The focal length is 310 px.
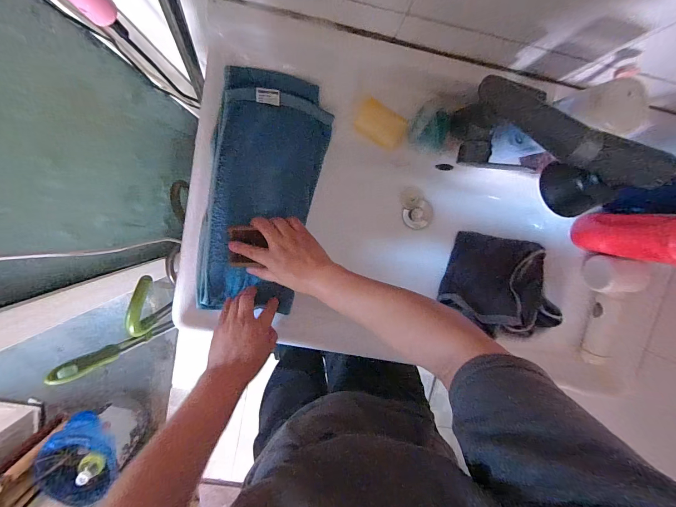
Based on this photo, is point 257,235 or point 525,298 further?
point 525,298

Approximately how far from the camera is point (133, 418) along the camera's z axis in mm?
1154

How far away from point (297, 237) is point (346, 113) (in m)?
0.208

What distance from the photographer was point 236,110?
45.6cm

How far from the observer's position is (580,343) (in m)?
0.589

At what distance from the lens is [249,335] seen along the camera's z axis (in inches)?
17.08

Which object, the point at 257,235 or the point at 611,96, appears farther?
the point at 257,235

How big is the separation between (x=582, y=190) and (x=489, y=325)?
15.26 inches

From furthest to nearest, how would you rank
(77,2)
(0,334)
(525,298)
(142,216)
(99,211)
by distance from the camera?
(142,216)
(525,298)
(99,211)
(0,334)
(77,2)

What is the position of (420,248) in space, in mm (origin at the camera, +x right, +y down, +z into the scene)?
(171, -10, 655)

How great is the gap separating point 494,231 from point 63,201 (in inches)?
29.56

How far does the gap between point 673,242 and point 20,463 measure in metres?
1.626

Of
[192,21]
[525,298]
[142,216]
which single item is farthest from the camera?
[142,216]

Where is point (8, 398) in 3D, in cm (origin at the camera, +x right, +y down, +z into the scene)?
(-126.4, 55.5, 117.0)

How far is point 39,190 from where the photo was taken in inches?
16.31

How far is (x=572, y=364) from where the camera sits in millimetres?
562

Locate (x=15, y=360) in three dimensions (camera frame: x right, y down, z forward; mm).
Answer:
(-1239, 410, 1171)

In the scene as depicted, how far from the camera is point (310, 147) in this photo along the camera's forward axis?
502 millimetres

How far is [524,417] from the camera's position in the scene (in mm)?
249

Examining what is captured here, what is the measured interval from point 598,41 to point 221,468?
5.194ft

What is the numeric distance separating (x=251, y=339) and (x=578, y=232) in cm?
57.1

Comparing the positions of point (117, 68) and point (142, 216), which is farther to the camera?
point (142, 216)

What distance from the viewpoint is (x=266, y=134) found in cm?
48.1
